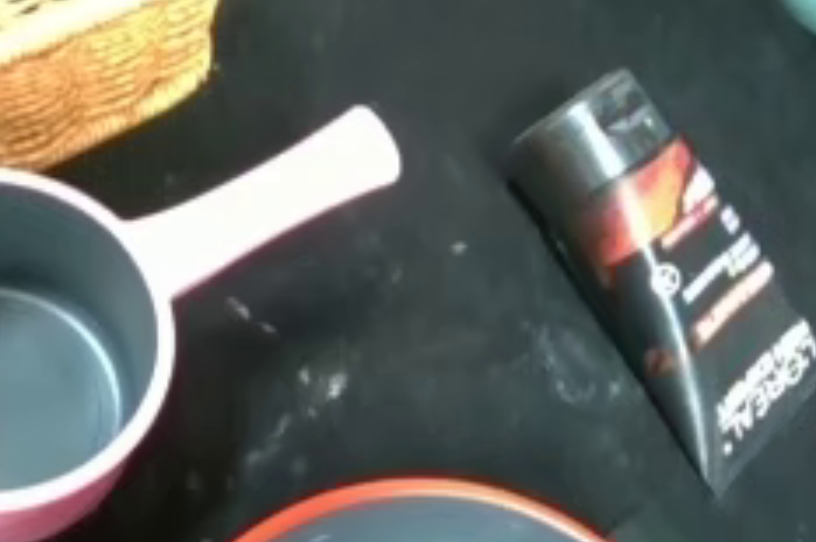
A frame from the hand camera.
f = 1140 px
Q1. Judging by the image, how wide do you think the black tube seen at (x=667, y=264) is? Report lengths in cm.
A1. 5.4 centimetres

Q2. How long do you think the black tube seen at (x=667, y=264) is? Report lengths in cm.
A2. 12.6 centimetres

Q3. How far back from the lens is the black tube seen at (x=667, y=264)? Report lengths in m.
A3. 0.348 metres

